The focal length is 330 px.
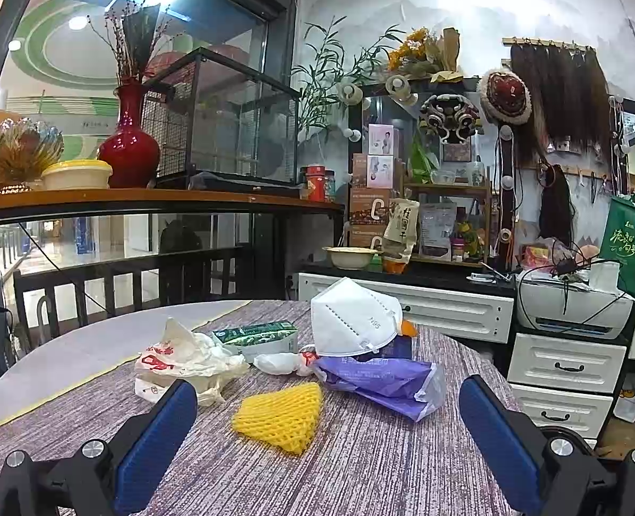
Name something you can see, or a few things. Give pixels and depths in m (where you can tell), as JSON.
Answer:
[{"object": "red vase", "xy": [128, 144], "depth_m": 0.885}, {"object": "yellow foam net", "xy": [281, 418]}, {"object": "purple wrapper", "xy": [380, 383], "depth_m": 0.321}, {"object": "purple striped cloth", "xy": [327, 515], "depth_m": 0.183}, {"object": "crumpled white plastic bag", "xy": [184, 359], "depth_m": 0.372}, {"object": "green carton", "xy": [258, 337], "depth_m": 0.443}]

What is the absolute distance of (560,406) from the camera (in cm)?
77.6

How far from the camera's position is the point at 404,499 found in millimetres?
195

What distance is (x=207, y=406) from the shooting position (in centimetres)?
33.0

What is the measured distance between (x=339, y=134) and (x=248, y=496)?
1636 millimetres

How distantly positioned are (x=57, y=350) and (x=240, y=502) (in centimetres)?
46.7

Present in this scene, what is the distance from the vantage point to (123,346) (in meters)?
0.477

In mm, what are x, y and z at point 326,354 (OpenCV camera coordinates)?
(10, 114, 374)

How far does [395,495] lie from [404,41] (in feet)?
5.358

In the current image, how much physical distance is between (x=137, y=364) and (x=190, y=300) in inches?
51.70

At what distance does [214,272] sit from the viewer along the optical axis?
1.692 metres

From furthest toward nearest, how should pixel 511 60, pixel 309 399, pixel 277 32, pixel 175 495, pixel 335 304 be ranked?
pixel 277 32 → pixel 511 60 → pixel 335 304 → pixel 309 399 → pixel 175 495

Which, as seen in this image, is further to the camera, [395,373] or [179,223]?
[179,223]

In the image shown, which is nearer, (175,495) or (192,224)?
(175,495)

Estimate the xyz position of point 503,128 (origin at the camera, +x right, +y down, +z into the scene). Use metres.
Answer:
(0.749, -0.552, 1.108)

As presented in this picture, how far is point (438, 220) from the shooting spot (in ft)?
3.961

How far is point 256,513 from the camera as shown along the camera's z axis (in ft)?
0.598

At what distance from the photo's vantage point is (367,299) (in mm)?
399
